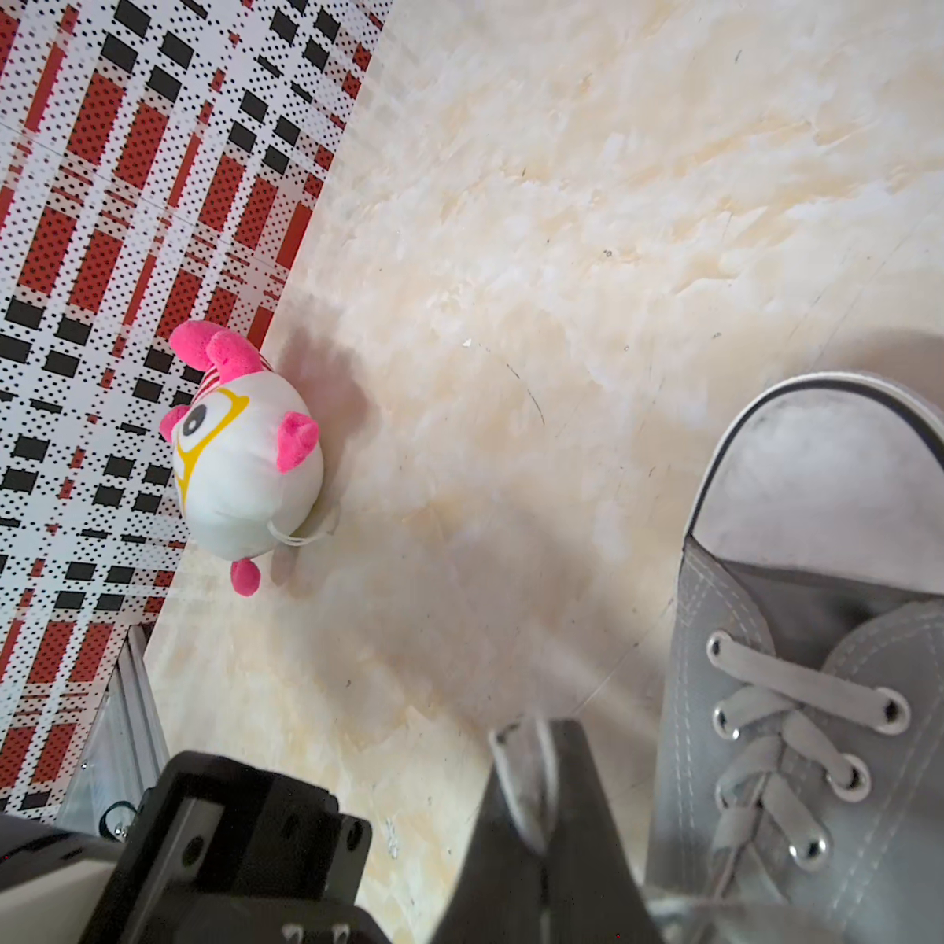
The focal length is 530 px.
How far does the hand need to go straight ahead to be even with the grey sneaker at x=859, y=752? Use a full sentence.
Projected onto the approach axis, the distance from the fingertips to the grey sneaker at x=859, y=752 comes to 0.7 in.
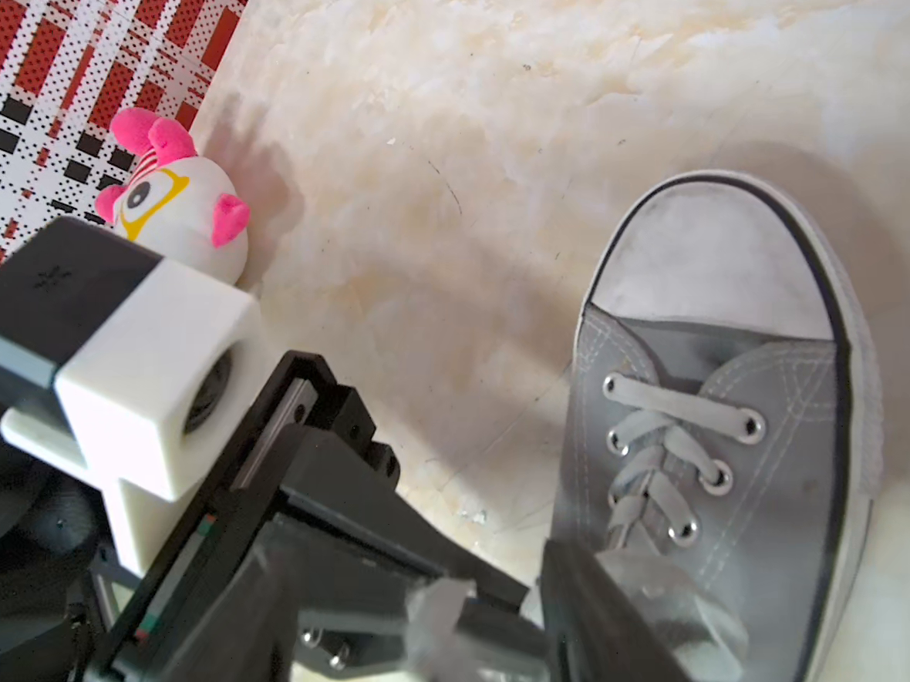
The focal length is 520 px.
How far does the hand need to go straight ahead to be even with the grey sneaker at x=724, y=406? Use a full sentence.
Projected onto the approach axis, the distance from the fingertips to the grey sneaker at x=724, y=406 comes to 2.3 in.
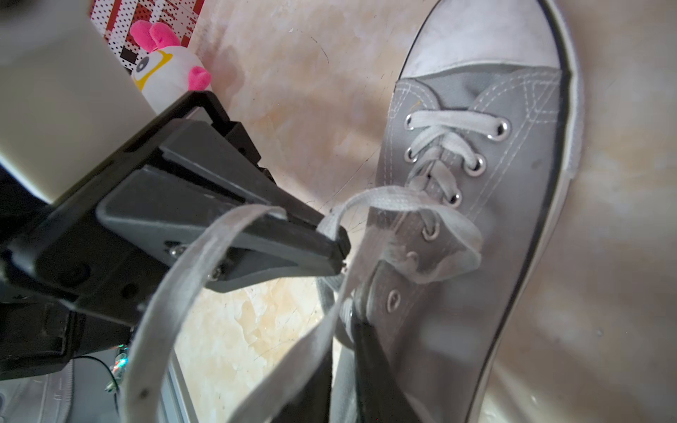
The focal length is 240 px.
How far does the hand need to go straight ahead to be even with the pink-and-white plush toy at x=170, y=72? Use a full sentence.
Projected onto the approach axis, the distance from the fingertips to the pink-and-white plush toy at x=170, y=72 comes to 10.2 in.
